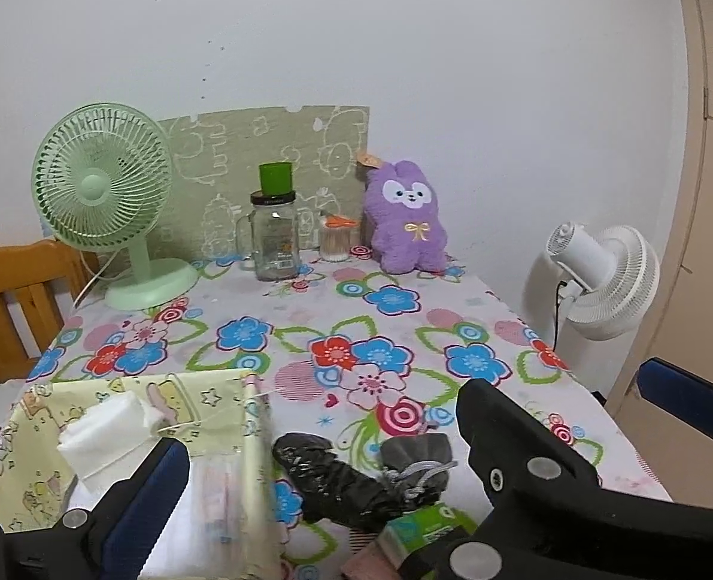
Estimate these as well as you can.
The z-distance from the camera to pixel (92, 207) is 0.38 m.
Along the viewing axis, pixel (561, 153) lies beyond pixel (391, 398) by 0.40 m.
The scene depth at pixel (376, 476) is 0.27 m.
